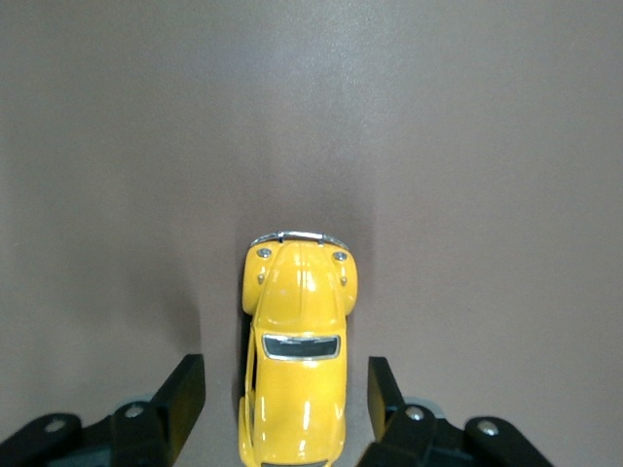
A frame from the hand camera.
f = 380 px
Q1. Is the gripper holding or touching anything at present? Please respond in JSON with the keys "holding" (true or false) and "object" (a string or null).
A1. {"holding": false, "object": null}

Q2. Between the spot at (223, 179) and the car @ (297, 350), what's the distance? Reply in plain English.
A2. The actual distance between the spot at (223, 179) and the car @ (297, 350) is close to 7.7 cm.

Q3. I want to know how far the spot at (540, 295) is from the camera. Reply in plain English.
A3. From the viewpoint of this photo, the spot at (540, 295) is 18.8 cm away.

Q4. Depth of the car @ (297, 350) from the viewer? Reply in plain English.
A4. The car @ (297, 350) is at a depth of 13.6 cm.

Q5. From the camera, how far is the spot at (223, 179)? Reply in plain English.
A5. The spot at (223, 179) has a depth from the camera of 16.1 cm.

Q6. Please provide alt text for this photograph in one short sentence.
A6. A yellow toy car rests on a plain grey surface between the open black jaws of a gripper.

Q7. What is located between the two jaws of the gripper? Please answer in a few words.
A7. A yellow toy car

